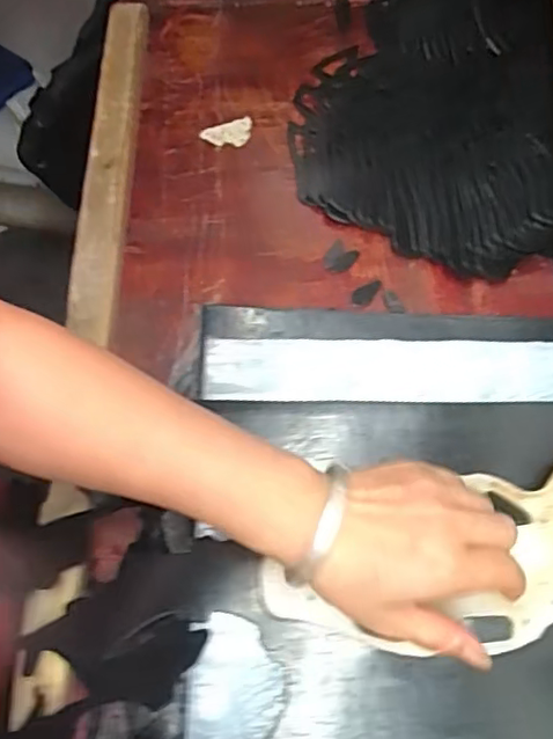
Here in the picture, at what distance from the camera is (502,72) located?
546 millimetres

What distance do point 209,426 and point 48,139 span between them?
71.6 cm

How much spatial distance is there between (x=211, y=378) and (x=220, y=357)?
0.016 meters

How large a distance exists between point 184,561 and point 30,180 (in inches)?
43.00

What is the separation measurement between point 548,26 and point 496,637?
1.543 feet

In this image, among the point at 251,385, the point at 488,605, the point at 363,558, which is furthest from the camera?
the point at 251,385

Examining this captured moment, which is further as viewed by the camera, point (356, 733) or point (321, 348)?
point (321, 348)

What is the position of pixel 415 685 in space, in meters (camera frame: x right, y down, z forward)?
(0.080, 0.180, 0.389)

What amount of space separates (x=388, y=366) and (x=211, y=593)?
18.5cm

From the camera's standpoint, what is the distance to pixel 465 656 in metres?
0.346

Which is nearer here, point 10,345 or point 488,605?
point 10,345

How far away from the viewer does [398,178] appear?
1.758 ft

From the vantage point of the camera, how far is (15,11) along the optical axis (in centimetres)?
124.2

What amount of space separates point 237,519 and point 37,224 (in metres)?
1.266

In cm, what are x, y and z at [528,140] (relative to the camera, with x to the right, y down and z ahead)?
(19.4, -17.7, 50.8)

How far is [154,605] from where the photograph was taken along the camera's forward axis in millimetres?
401

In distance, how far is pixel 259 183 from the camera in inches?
22.16

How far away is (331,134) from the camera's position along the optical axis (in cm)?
56.2

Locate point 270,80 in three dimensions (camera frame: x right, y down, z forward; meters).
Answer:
(-0.006, -0.260, 0.592)

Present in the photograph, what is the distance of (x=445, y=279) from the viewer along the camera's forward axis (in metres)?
0.529

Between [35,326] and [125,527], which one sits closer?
[35,326]

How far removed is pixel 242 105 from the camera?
583 millimetres

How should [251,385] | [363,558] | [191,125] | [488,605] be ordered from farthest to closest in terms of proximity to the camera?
[191,125], [251,385], [488,605], [363,558]
